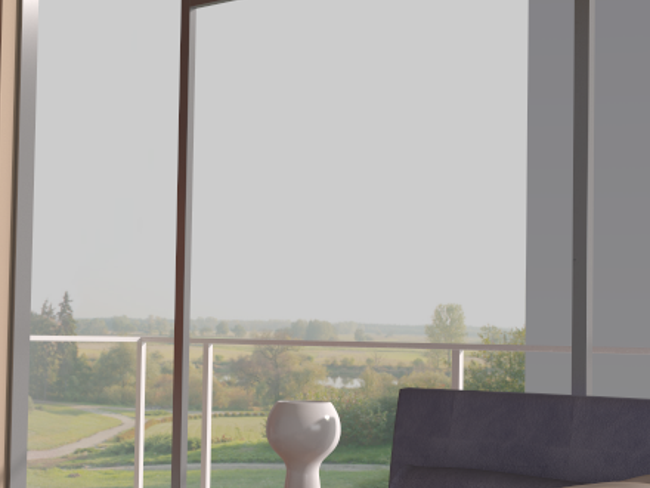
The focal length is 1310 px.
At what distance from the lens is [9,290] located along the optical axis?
5599 millimetres

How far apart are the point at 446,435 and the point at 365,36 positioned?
2039cm

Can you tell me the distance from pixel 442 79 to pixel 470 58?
0.66 m

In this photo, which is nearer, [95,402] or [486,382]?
[95,402]

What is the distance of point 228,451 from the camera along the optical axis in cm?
2261

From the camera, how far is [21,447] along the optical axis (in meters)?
5.59

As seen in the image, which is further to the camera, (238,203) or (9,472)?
(238,203)

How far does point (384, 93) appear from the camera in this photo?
23622mm

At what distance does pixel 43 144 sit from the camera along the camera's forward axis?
73.1ft

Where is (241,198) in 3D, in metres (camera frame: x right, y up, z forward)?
(-1.47, 0.79, 22.96)

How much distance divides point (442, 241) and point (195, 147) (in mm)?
4736

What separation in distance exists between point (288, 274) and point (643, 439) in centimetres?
1976

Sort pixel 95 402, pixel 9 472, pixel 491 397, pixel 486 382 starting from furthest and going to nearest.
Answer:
1. pixel 486 382
2. pixel 95 402
3. pixel 9 472
4. pixel 491 397

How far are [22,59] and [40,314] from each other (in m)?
16.9

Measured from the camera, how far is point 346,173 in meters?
23.4

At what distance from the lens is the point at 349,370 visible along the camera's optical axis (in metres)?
23.2

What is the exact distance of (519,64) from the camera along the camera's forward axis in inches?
953

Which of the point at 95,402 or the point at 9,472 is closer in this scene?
the point at 9,472

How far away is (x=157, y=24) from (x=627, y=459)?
800 inches

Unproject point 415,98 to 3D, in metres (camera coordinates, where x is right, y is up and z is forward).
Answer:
(1.62, 2.61, 23.74)

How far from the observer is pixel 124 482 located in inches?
874

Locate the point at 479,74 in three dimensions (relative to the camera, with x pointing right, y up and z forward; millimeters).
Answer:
(2784, 3060, 24021)

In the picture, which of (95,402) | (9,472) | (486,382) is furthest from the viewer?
(486,382)
